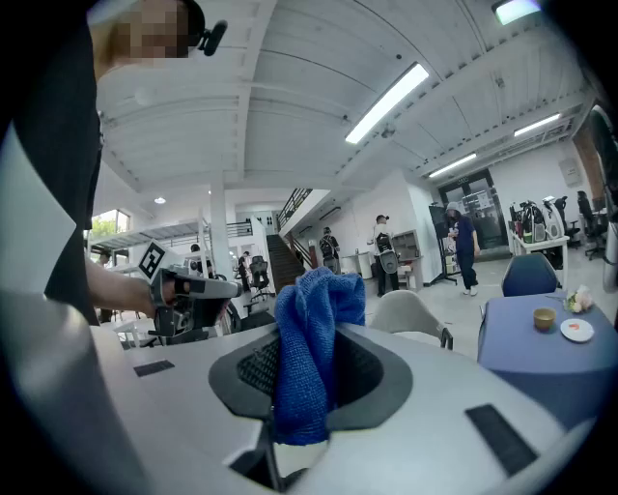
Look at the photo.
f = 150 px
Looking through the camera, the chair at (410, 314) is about 32 in away.
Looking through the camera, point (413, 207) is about 116 in away.
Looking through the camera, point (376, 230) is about 118 in away.
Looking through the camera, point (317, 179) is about 119 in away.
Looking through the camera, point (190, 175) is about 77 in away.
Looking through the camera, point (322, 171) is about 117 in away.
